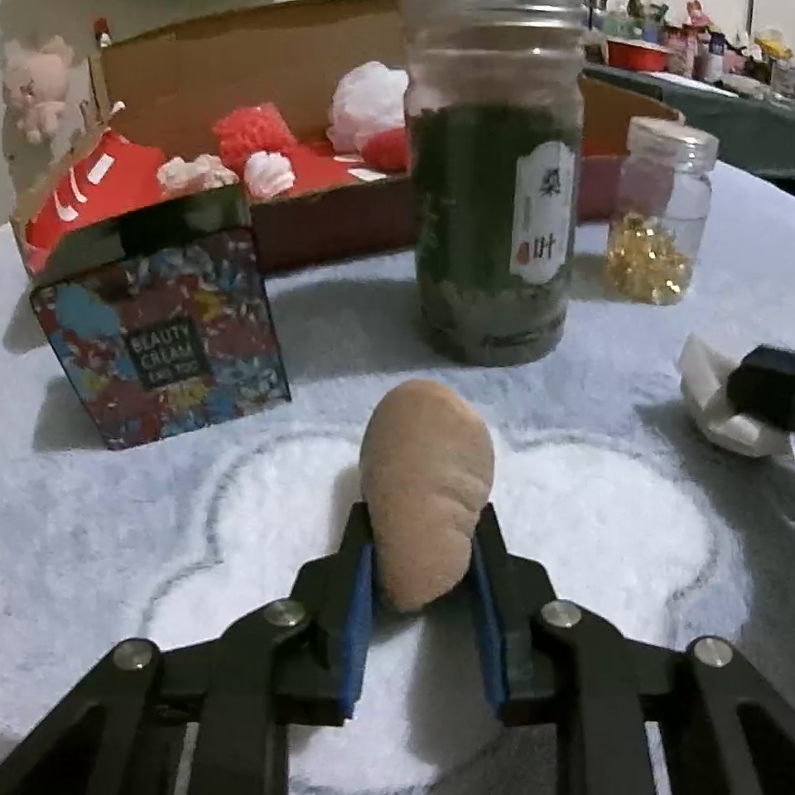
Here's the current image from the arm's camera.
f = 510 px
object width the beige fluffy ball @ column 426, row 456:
3cm
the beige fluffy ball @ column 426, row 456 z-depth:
11cm
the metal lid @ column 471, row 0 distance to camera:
10cm
